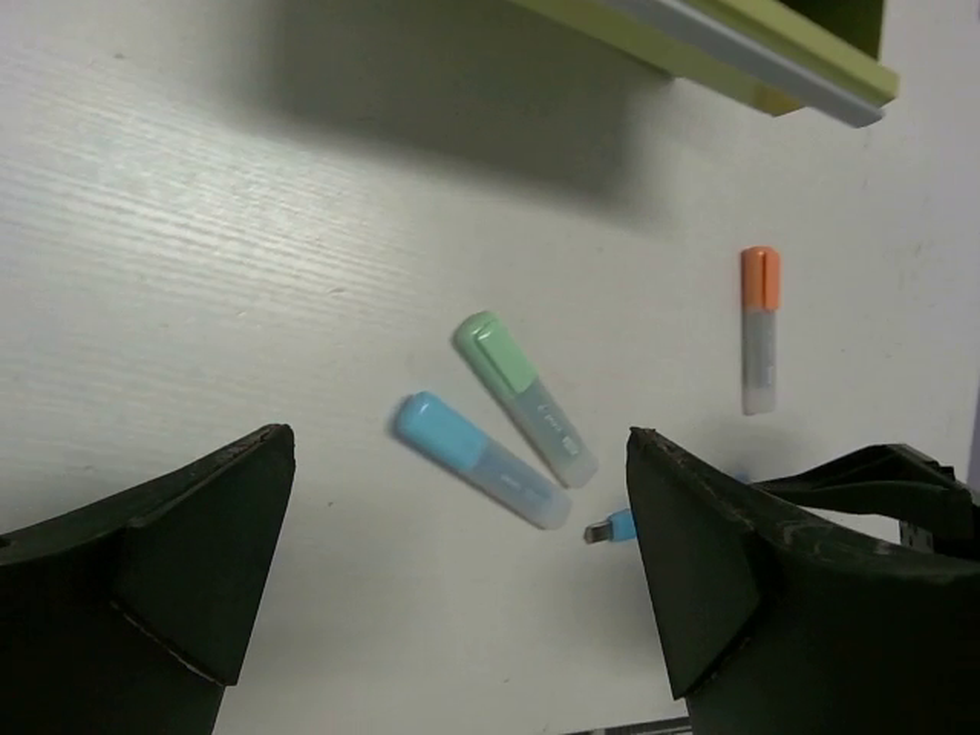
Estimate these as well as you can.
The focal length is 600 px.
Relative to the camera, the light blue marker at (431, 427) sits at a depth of 28.9 centimeters.
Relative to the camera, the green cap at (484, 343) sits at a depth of 30.5 centimeters.
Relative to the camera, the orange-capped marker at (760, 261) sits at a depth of 41.6 centimeters.
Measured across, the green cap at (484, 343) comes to 2.4 centimeters.
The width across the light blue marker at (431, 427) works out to 2.4 centimeters.
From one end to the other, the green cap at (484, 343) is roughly 4.7 centimeters.
